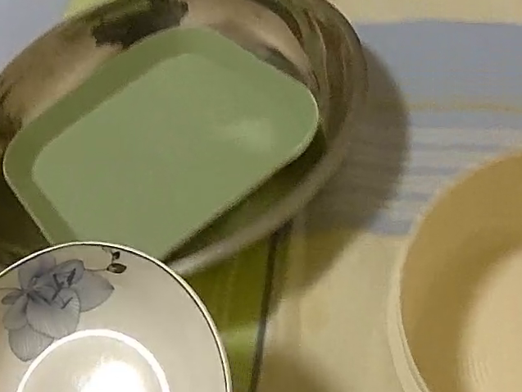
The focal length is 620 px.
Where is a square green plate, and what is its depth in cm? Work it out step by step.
Position in the image: (183, 120)
Opposite edges: (42, 230), (263, 62)
Apparent size = √((263 − 42)² + (230 − 62)²) = 278 px
Actual size ≈ 14.1 cm
Distance from the camera = focal length × actual size / apparent size = 620 × 14.1 / 278 = 31.4 cm
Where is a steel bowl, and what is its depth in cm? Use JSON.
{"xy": [279, 20], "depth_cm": 29.7}
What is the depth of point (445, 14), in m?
0.31
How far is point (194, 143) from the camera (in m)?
0.30
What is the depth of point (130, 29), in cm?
33.7
